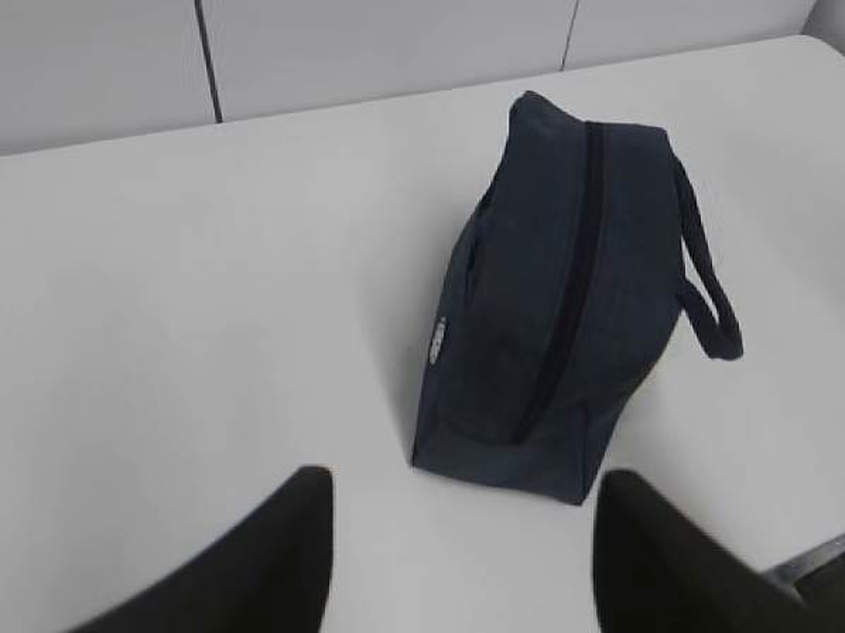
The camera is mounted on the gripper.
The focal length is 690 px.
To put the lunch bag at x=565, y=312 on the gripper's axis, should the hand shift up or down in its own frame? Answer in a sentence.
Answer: The gripper should go down.
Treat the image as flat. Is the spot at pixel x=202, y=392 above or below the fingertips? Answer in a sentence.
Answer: The spot at pixel x=202, y=392 appears above the fingertips in the image.
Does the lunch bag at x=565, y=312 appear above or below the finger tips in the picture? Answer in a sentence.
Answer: In the picture, the lunch bag at x=565, y=312 is above the finger tips.
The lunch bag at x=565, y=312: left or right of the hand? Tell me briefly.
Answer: Easy: right.
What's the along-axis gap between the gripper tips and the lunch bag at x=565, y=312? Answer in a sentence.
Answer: It's 22.2 cm.
